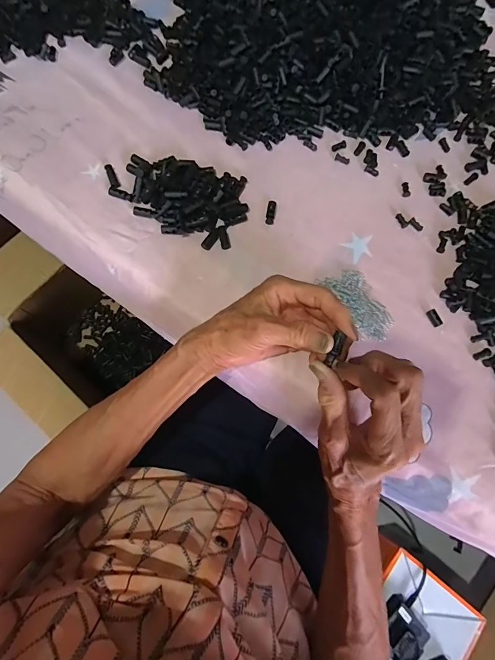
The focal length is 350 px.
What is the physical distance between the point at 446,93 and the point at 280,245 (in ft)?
0.942

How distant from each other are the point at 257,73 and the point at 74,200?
245mm

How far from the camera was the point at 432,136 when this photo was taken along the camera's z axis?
1.382 feet

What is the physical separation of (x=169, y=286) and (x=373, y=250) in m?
0.219

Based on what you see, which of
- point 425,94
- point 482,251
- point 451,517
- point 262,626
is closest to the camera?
point 262,626

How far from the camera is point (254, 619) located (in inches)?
11.51

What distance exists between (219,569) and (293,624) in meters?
0.105

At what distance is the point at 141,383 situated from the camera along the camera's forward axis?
329mm

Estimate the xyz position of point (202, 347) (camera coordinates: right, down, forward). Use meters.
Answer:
(-0.039, 0.015, 0.307)

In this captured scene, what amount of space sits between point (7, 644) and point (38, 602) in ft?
0.093

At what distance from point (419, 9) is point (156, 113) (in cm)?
32.0

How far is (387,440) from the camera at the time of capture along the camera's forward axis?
0.239 metres

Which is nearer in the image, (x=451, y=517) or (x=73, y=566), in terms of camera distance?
(x=73, y=566)

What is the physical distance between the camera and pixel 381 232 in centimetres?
38.7

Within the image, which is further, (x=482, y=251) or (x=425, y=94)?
(x=425, y=94)

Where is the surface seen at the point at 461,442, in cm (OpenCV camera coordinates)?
(20.2, 10.6, 33.6)

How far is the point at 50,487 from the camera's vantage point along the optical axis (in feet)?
1.063

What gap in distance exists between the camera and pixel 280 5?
1.313 feet

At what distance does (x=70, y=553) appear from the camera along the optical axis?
315 mm

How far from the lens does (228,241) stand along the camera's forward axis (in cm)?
37.0

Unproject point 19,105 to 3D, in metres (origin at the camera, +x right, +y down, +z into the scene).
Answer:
(-0.261, -0.257, 0.403)

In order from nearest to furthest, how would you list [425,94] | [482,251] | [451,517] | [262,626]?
[262,626] → [451,517] → [482,251] → [425,94]
